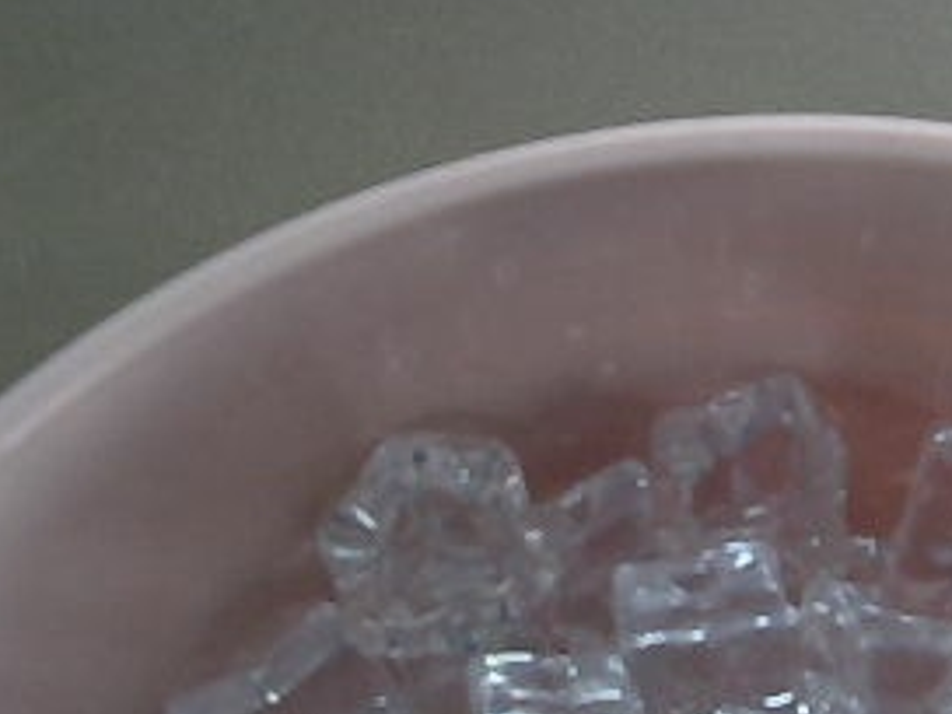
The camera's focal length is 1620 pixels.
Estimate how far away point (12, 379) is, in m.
0.23
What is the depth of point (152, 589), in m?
0.17
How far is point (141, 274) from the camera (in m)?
0.23
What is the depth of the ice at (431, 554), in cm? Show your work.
Real span ≈ 2.6 cm
Endpoints: (401, 435), (456, 652)
Span in pixels = √((456 - 401)² + (652 - 435)²) = 224 px
Distance from the camera = focal length · real span / span in pixels = 1620 · 2.6 / 224 = 18.8 cm
